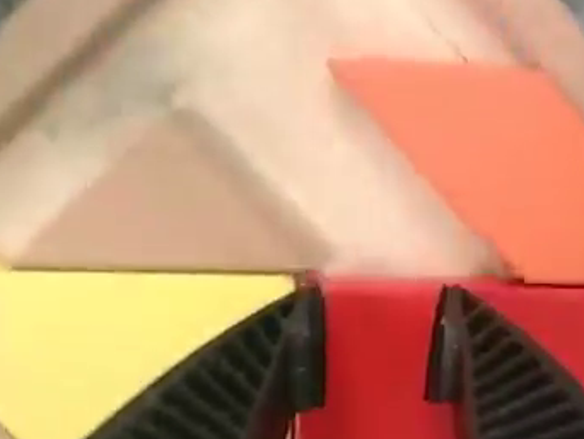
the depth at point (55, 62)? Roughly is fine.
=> 12 cm.
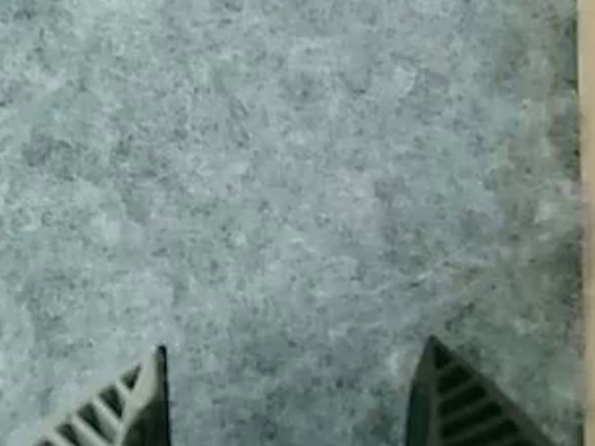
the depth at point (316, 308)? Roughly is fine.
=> 15 cm.
